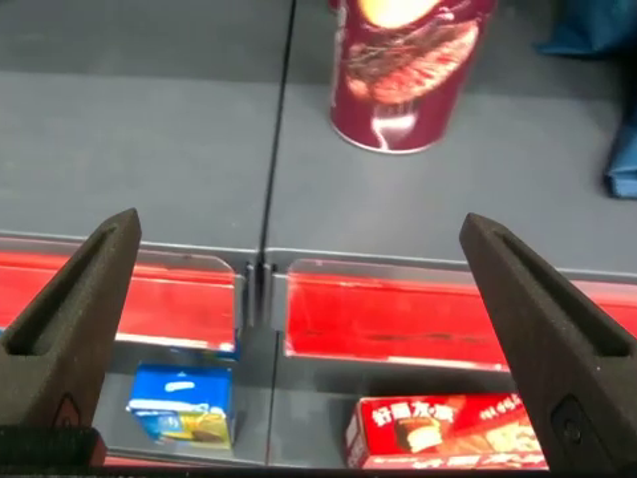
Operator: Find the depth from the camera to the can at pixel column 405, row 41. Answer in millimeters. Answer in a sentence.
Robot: The estimated depth of the can at pixel column 405, row 41 from the camera is 183 millimeters.
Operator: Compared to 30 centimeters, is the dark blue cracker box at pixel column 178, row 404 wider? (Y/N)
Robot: N
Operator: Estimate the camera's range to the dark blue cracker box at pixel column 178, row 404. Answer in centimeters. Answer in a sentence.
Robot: The depth of the dark blue cracker box at pixel column 178, row 404 is 46.5 centimeters.
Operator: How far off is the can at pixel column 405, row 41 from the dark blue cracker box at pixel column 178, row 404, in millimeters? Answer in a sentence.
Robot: The distance of the dark blue cracker box at pixel column 178, row 404 from the can at pixel column 405, row 41 is about 415 millimeters.
